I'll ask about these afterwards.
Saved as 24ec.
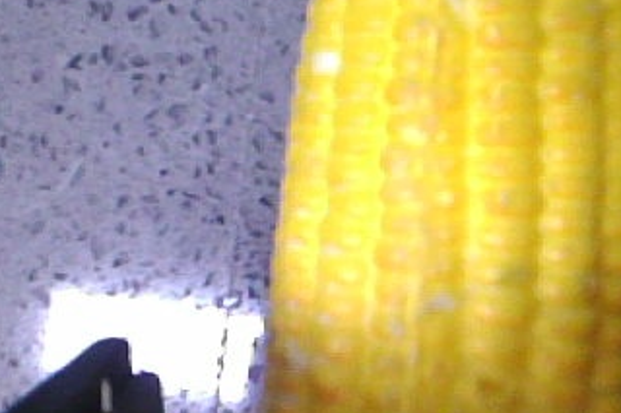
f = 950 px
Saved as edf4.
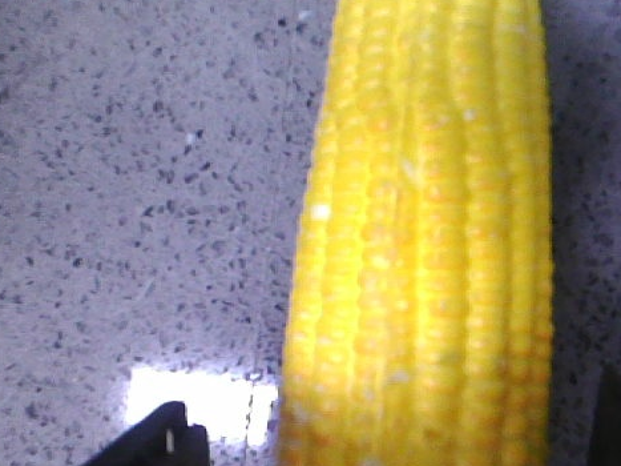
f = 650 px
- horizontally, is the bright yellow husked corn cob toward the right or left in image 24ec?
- Right.
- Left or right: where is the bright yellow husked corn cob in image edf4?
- Right.
